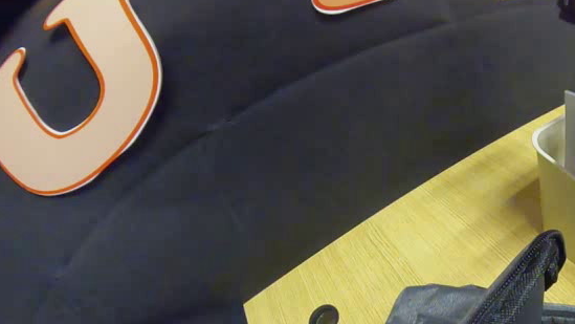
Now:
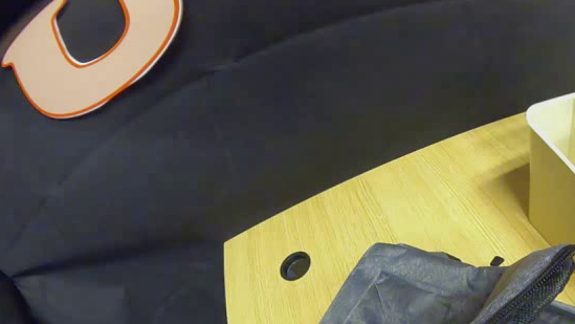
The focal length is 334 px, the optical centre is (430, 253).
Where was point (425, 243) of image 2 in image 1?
[451, 279]
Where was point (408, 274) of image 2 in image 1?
[445, 312]
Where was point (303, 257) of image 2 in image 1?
[329, 309]
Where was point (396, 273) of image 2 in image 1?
[433, 313]
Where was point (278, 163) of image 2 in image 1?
[287, 217]
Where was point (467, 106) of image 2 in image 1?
[461, 134]
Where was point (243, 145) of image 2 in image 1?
[250, 204]
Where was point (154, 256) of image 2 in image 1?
out of view
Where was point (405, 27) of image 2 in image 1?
[393, 65]
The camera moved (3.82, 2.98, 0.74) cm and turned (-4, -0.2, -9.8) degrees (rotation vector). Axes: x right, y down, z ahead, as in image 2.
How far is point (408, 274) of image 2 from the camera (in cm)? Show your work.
Match in image 1: (445, 312)
Lens distortion: too large to triangulate
Depth ~ 43.7 cm
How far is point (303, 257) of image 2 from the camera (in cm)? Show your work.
Match in image 1: (329, 309)
Lens distortion: too large to triangulate
Depth ~ 53.4 cm
